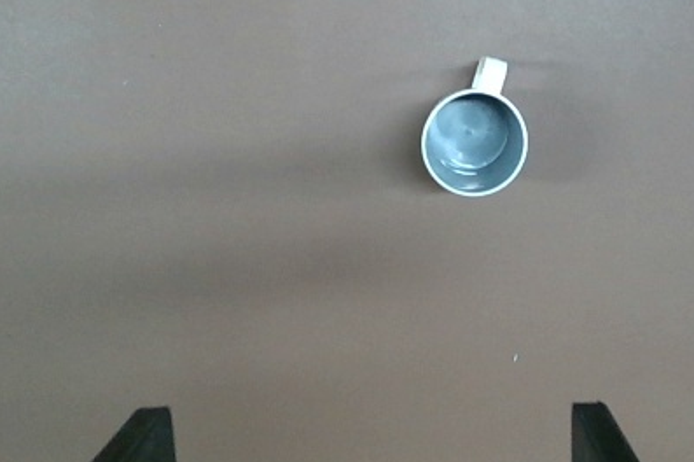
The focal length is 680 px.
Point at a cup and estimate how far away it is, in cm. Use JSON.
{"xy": [476, 135], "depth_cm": 60.2}
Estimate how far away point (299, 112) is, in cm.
61.5
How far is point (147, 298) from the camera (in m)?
0.65
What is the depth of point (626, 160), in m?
0.62
